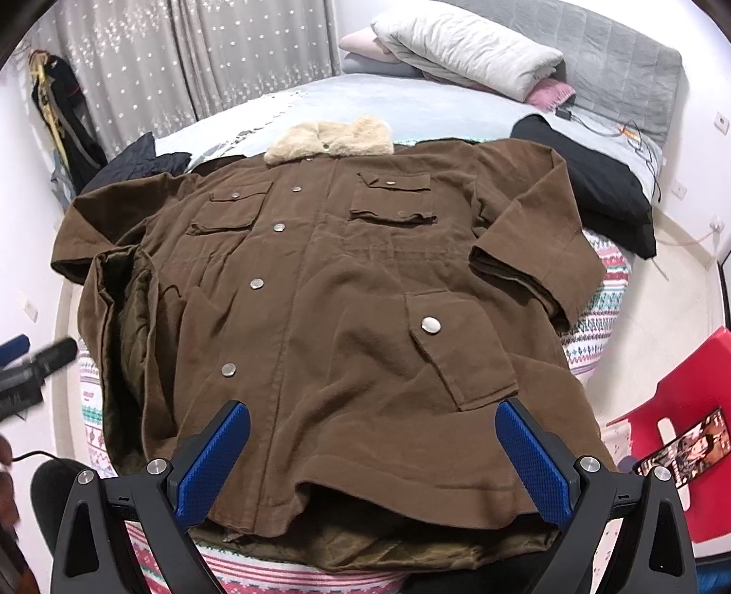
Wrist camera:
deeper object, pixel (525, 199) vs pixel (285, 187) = pixel (285, 187)
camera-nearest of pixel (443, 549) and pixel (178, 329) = pixel (443, 549)
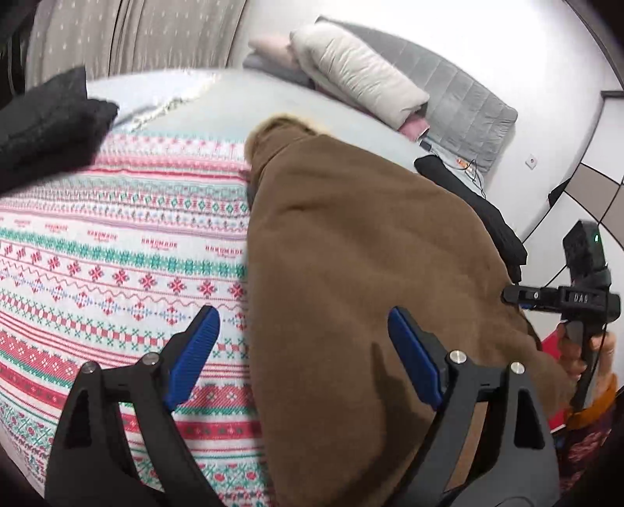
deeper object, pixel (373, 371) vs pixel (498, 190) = pixel (498, 190)
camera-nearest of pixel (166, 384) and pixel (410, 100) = pixel (166, 384)
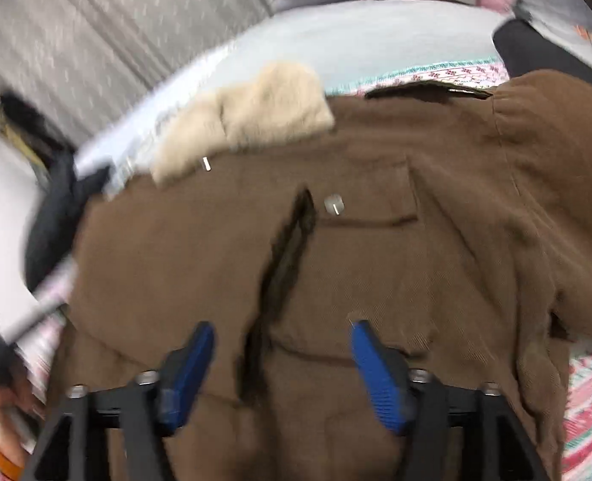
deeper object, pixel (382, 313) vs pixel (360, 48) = pixel (360, 48)
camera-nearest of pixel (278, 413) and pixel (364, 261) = pixel (278, 413)
